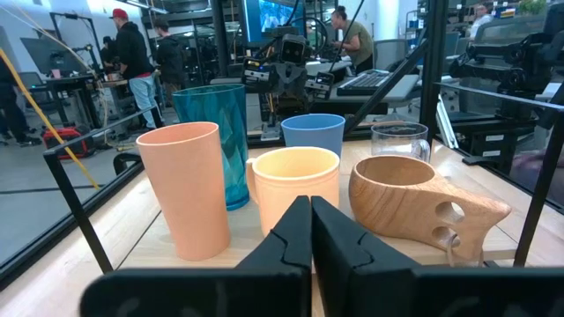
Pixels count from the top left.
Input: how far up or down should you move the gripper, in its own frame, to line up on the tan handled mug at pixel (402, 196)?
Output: down 2.6 in
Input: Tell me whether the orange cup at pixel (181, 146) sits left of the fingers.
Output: yes
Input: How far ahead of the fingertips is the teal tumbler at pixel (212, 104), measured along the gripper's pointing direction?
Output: 8.9 in
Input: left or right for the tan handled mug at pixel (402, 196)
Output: right
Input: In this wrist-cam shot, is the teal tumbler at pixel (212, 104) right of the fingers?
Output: no
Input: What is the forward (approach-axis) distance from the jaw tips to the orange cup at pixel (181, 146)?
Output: 5.3 in
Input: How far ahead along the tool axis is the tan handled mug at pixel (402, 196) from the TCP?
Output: 5.6 in
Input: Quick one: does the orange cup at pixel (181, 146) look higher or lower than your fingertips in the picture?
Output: higher
